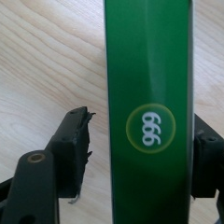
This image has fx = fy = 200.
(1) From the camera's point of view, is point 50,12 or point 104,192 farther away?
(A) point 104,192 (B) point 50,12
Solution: (A) point 104,192
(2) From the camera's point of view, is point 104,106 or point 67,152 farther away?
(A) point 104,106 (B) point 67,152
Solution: (A) point 104,106
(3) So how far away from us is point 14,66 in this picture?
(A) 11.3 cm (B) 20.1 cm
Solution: (B) 20.1 cm
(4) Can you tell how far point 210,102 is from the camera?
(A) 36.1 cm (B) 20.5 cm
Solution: (B) 20.5 cm
